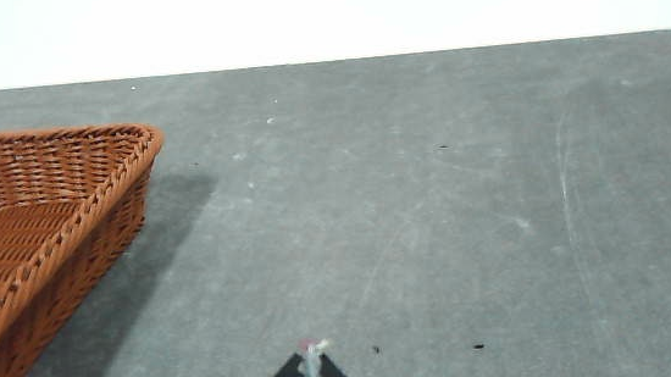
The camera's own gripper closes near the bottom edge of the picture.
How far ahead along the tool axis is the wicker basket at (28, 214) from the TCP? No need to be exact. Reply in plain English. Still 31 cm.
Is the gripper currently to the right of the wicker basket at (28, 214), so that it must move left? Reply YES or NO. YES
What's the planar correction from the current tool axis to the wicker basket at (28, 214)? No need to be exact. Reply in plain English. The gripper should go 23 cm left and 5 cm down.
